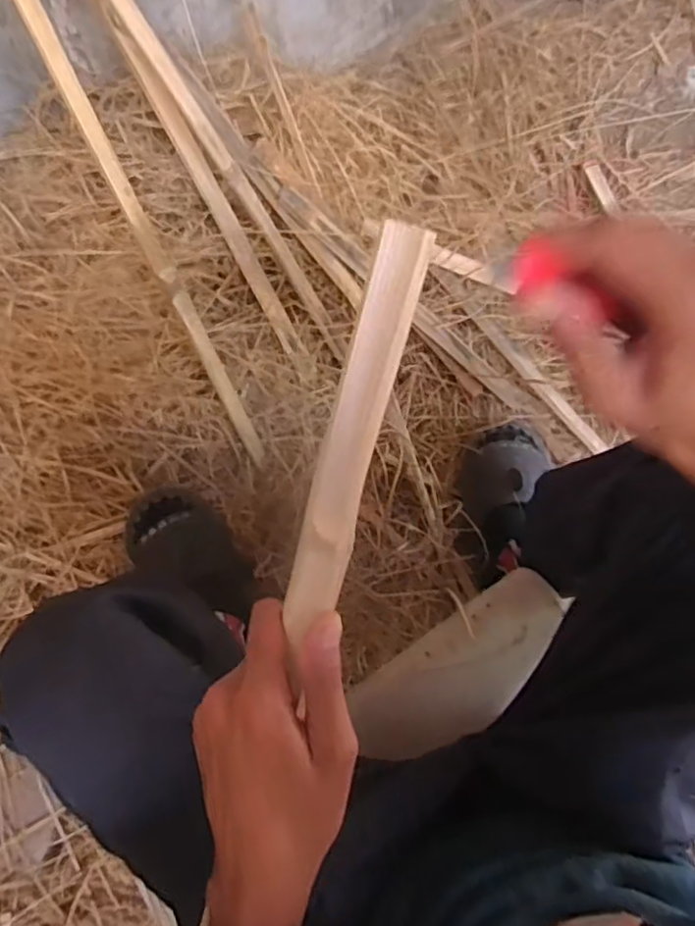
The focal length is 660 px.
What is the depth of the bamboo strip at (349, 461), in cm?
31.6
